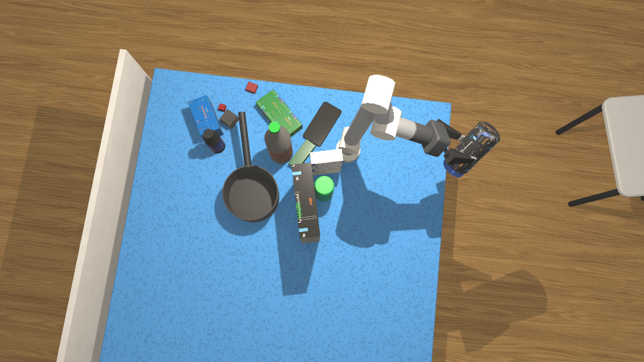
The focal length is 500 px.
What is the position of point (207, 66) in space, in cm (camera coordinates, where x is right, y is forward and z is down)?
(-60.8, 266.6, -60.8)

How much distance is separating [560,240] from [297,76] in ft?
5.206

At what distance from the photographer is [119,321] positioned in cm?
154.8

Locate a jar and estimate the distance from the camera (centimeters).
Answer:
(474, 147), 125.5 centimeters

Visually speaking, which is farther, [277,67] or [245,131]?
[277,67]

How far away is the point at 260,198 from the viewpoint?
1.619m

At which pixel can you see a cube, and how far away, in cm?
[229,118], 162.5 cm

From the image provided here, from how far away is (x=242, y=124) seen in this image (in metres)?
1.543

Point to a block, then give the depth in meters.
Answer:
[302,153], 1.624 meters

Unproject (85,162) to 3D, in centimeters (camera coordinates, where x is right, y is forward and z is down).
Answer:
(-120.3, 256.3, -9.3)

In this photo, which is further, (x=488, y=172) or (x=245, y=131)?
(x=488, y=172)

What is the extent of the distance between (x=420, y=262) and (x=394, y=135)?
58.3cm

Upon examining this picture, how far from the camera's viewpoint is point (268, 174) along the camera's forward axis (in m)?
1.582

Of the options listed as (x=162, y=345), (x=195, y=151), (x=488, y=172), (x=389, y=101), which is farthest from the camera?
(x=488, y=172)

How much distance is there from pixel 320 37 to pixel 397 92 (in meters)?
0.509

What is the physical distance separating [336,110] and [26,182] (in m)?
1.787

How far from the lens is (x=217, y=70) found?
2.662m

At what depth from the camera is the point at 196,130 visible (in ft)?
5.444

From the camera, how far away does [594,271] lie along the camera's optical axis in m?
2.509

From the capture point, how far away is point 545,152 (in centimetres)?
261.4
